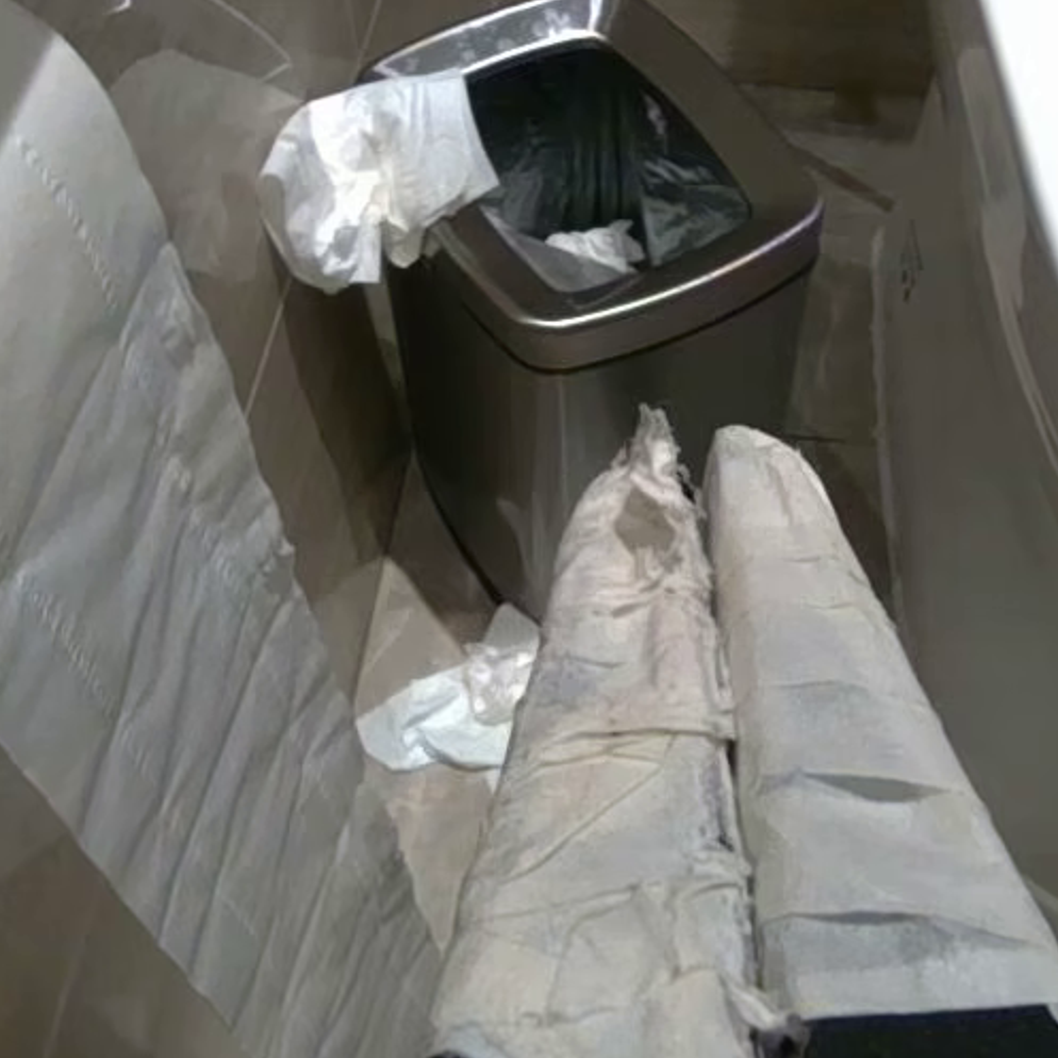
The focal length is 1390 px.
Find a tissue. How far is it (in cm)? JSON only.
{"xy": [377, 167], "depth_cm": 65.8}
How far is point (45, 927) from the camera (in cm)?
45.6
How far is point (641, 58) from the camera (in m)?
0.727
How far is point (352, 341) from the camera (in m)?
0.789
